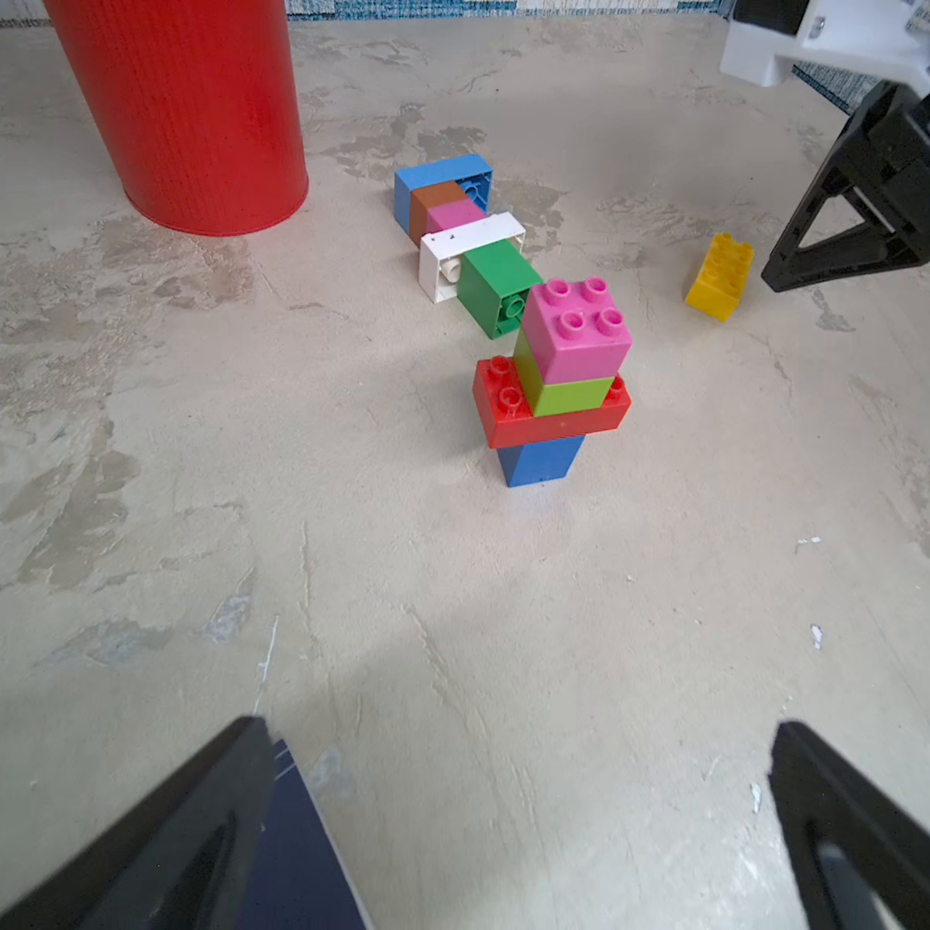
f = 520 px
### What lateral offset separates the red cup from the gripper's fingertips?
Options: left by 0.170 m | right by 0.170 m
left by 0.170 m

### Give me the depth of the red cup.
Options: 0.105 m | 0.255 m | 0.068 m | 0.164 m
0.255 m

